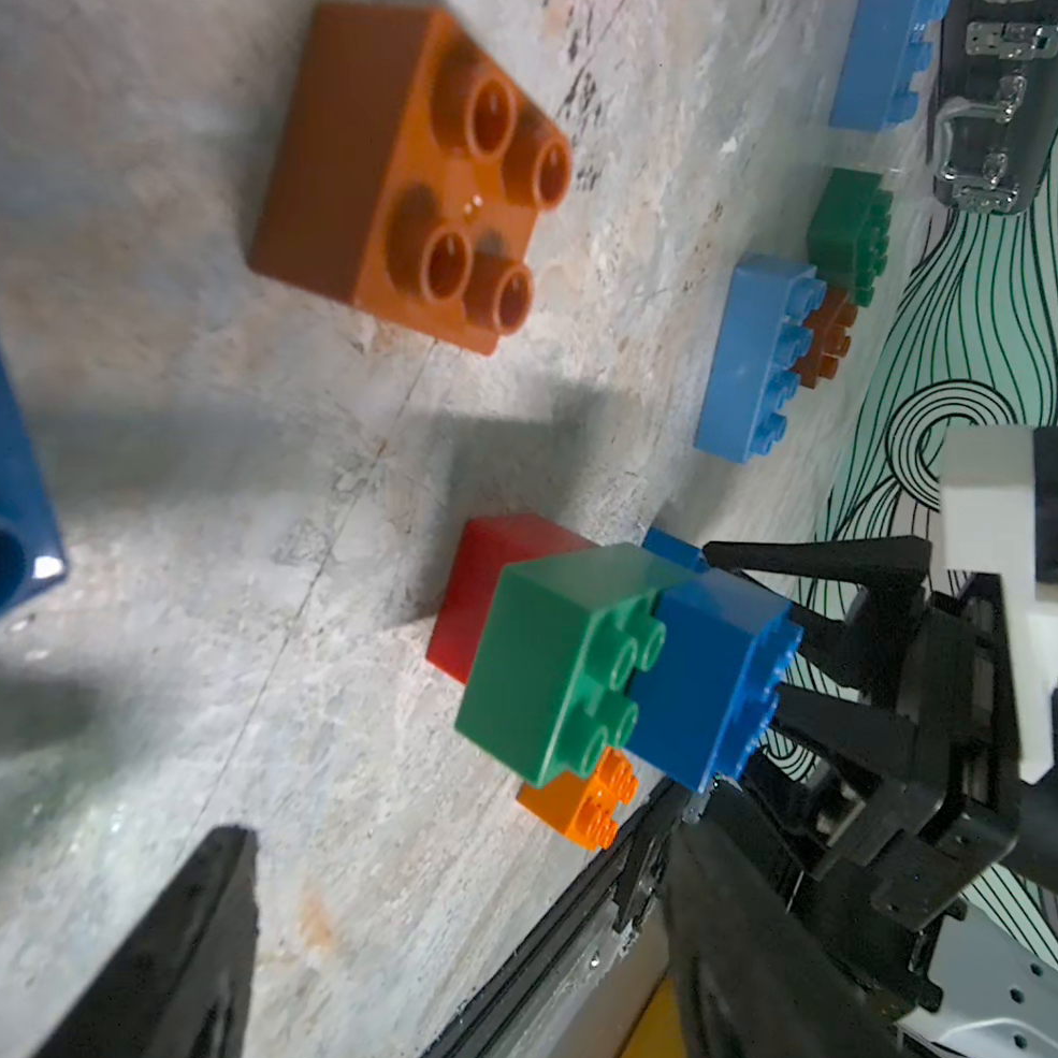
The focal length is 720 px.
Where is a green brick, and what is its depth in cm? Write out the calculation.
Location: (573, 632)
Edge pixels: (485, 626), (628, 683)
Size in pixels = sqrt((628 - 485)^2 + (683 - 626)^2) = 154 px
Actual size: about 2.7 cm
Depth = focal length * actual size / size in pixels = 720 * 2.7 / 154 = 12.6 cm
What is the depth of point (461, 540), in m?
0.158
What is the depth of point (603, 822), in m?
0.245
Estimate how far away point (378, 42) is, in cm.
8.2
